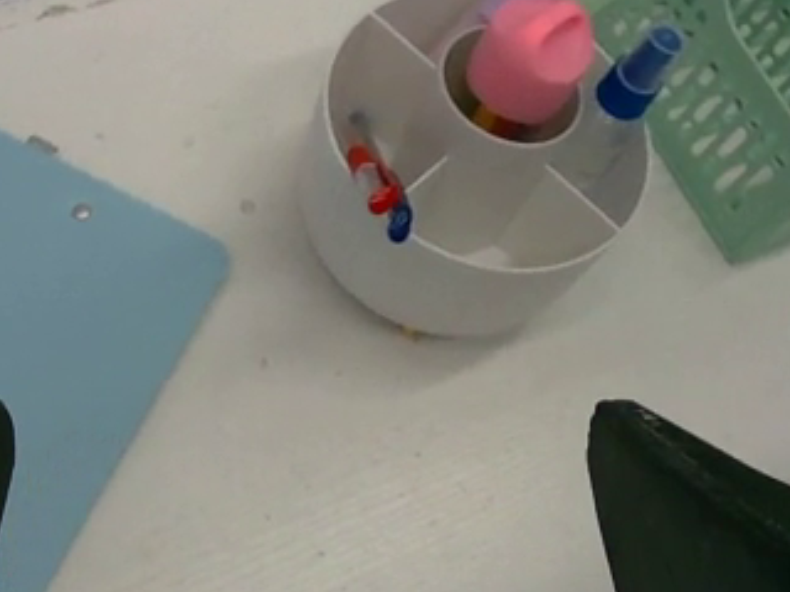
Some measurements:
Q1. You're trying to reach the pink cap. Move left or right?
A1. Right.

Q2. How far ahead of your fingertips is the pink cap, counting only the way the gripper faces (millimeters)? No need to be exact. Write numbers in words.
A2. Two hundred fifteen millimetres.

